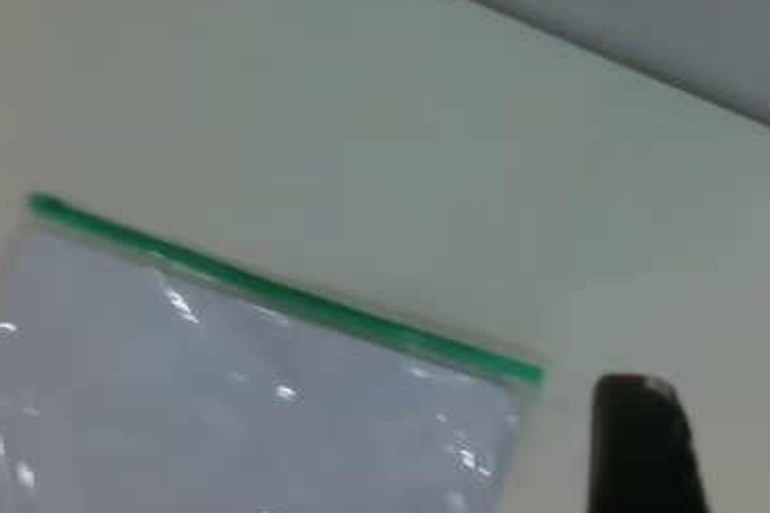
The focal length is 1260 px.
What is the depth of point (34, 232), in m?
0.75
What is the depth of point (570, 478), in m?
0.69
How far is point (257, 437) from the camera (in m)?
0.69
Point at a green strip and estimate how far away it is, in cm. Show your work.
Location: (44, 205)
Endpoints: (27, 203), (536, 382)
Size in the image = sqrt((536 - 27)^2 + (382 - 203)^2) = 540 px
Actual size: about 32.2 cm
Depth = focal length * actual size / size in the image = 1260 * 32.2 / 540 = 75.1 cm
